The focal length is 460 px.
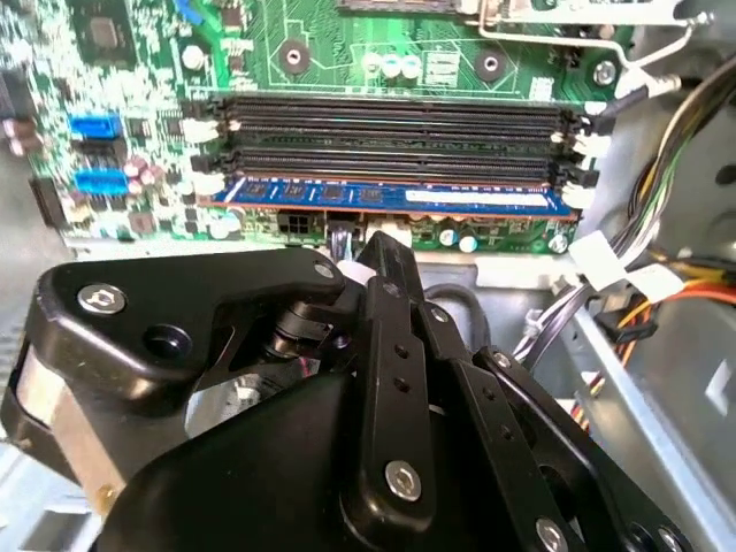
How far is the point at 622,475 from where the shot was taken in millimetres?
91

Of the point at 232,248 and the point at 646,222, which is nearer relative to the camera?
the point at 646,222

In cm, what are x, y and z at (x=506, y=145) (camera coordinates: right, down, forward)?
(5.8, -5.4, 18.8)

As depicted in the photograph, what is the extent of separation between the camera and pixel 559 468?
0.096 metres

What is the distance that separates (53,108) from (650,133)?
25.0 centimetres

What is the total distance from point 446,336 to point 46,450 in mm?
88

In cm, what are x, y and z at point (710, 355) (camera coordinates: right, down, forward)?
(14.1, 3.3, 18.4)

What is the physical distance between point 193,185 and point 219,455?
164 millimetres

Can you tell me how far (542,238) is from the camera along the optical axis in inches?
8.24

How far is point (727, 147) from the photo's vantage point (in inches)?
7.62

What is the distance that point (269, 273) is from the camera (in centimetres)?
10.1

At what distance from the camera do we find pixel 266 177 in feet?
0.620

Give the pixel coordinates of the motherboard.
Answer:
(380, 59)

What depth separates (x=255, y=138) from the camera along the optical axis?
0.612ft

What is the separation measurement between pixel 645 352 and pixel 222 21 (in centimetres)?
24.2

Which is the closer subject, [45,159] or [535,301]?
[45,159]

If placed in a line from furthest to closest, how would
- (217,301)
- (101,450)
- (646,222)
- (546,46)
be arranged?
(646,222), (546,46), (217,301), (101,450)

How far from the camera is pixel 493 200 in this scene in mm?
173
